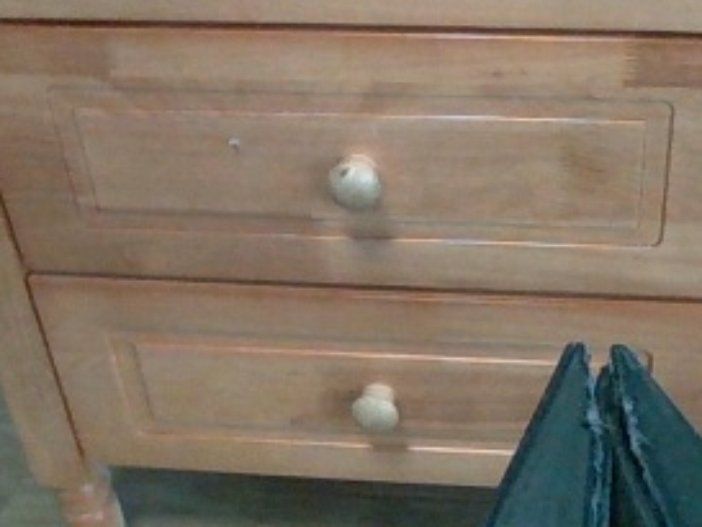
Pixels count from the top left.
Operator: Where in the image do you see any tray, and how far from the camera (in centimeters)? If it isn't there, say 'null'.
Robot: null
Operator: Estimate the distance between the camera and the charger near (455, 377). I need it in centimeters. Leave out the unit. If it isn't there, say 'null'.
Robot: null
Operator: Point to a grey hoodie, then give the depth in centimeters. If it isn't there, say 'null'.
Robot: null
